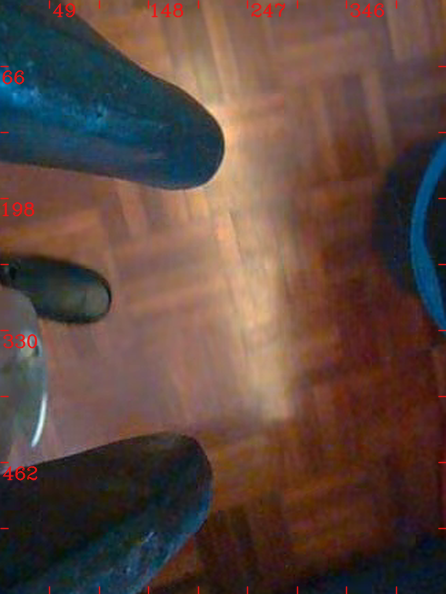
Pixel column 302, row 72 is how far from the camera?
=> 0.653 metres
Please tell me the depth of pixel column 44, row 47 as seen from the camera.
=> 0.056 metres
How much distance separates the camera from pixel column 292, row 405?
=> 0.724 metres
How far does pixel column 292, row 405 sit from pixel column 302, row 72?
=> 0.417 metres
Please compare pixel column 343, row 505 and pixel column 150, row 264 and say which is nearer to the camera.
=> pixel column 150, row 264
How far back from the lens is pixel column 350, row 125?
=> 0.673 metres
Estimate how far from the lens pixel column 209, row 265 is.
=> 0.673 metres
